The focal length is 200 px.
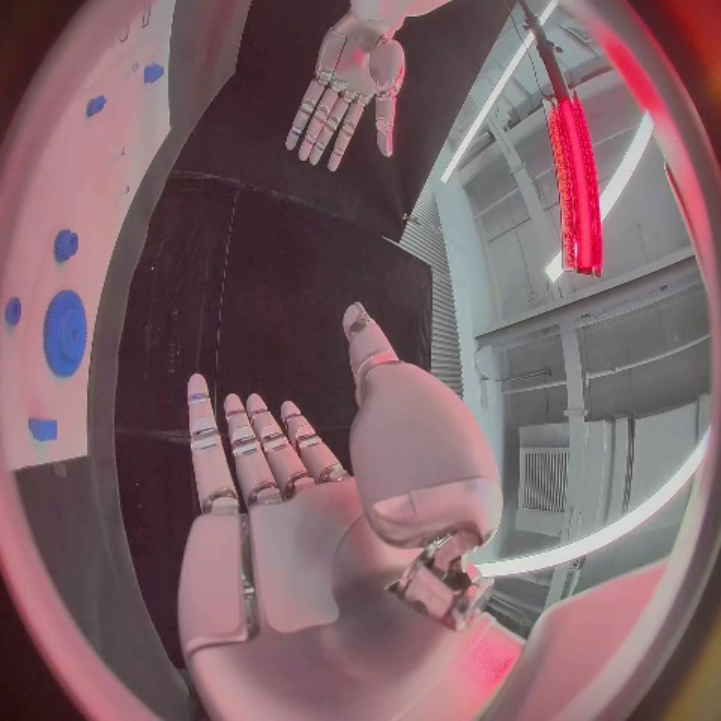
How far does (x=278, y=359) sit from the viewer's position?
745 mm

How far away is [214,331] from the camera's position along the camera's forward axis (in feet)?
2.096

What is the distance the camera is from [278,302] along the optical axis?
751 millimetres

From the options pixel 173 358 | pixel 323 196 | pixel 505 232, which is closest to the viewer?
pixel 173 358

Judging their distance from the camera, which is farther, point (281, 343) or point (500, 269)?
point (500, 269)

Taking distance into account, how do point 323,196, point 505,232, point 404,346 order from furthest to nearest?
point 505,232 → point 404,346 → point 323,196

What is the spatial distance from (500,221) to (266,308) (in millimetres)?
2705

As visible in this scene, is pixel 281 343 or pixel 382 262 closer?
pixel 281 343

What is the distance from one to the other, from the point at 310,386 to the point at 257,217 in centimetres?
61.3

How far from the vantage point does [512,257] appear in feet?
6.039

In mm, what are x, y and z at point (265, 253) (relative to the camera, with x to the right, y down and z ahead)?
(-358, -345, 726)

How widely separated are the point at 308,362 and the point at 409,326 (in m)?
0.571

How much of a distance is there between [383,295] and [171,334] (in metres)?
0.947

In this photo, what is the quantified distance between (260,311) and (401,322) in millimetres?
693

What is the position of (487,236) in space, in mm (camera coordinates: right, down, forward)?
(1682, -1248, 2046)

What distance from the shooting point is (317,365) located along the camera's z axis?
817 mm

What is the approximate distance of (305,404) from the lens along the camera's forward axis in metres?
0.787

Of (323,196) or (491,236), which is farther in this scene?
(491,236)

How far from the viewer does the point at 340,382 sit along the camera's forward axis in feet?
2.799

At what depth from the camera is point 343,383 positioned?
0.848 metres

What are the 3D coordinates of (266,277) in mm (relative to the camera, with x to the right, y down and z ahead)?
(-344, -262, 729)

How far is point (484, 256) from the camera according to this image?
205.1cm

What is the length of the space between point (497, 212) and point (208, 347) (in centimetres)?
298.7
